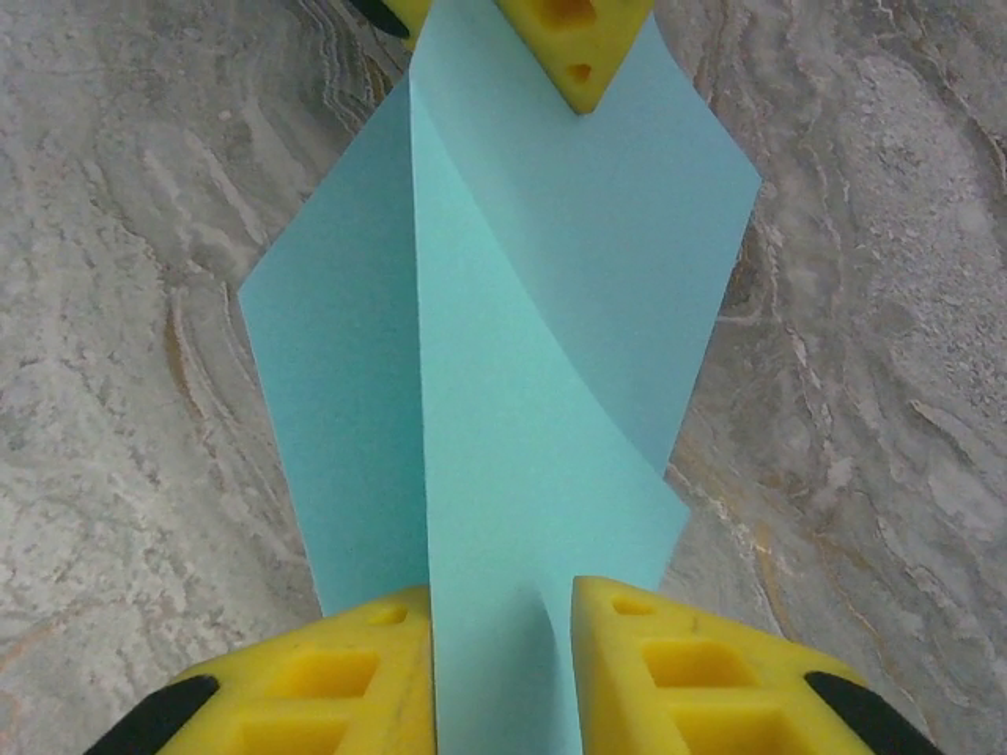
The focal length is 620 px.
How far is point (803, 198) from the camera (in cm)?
17.6
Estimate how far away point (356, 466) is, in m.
0.11
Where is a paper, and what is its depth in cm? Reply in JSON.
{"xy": [480, 315], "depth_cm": 10.7}
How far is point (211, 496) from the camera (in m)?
0.11
